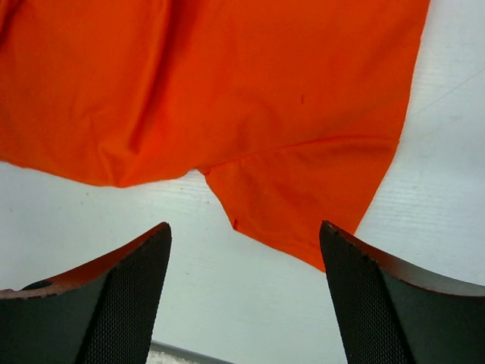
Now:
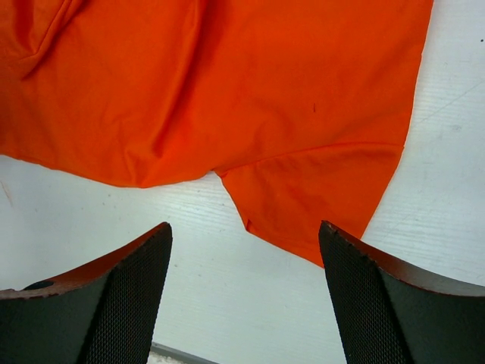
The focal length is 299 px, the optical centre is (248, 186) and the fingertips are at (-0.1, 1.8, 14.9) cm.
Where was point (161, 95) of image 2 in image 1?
[133, 85]
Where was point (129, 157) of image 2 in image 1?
[103, 154]
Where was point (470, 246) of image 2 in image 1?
[465, 242]
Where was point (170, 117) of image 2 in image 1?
[145, 109]
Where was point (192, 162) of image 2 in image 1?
[172, 159]
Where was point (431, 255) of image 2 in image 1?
[425, 252]
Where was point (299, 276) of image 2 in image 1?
[290, 273]
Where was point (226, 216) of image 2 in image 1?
[212, 214]
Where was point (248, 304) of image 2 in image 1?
[239, 301]
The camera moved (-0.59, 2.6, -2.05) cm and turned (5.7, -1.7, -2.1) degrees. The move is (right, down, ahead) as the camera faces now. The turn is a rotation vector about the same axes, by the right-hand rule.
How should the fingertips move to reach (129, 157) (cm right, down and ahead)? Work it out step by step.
Same point in image 1: (103, 154)
Lens distortion: small
Corrected for the turn = (103, 154) rotated by (-5.7, 1.7, 2.1) degrees = (115, 179)
Disparity in y = 179 - 157 = 22 px
Pixels from centre = 179 - 186 = -7 px
Depth = (focal length * move down - pixels from centre * move ahead) / disparity = (299 * 2.6 - (-7) * (-2.05)) / 22 = (777.4 - 14.35) / 22 = 763.05 / 22 = 34.7 cm
Right of the camera = (x - centre x) * depth / focal length = (129 - 248) * 34.7 / 299 = -13.8 cm
Down from the camera = (y - centre y) * depth / focal length = (157 - 186) * 34.7 / 299 = -3.4 cm
Offset = (right, down, depth) - fingertips = (-13.8, -3.4, 34.7) - (-0.1, 1.8, 14.9) = (-13.7, -5.2, 19.8) cm
Between the fingers? no
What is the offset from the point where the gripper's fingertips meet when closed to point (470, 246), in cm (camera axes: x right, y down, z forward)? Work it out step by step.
Same point in image 1: (465, 242)
Lens distortion: small
Corrected for the turn = (465, 242) rotated by (-5.7, 1.7, 2.1) degrees = (482, 284)
Disparity in y = 284 - 246 = 38 px
Pixels from centre = 284 - 186 = 98 px
Depth = (focal length * move down - pixels from centre * move ahead) / disparity = (299 * 2.6 - 98 * (-2.05)) / 38 = (777.4 - (-200.9)) / 38 = 978.3 / 38 = 25.7 cm
Right of the camera ~ 19.4 cm
Down from the camera ~ 5.2 cm
Offset = (right, down, depth) - fingertips = (19.4, 5.2, 25.7) - (-0.1, 1.8, 14.9) = (19.5, 3.4, 10.8) cm
Between the fingers? no
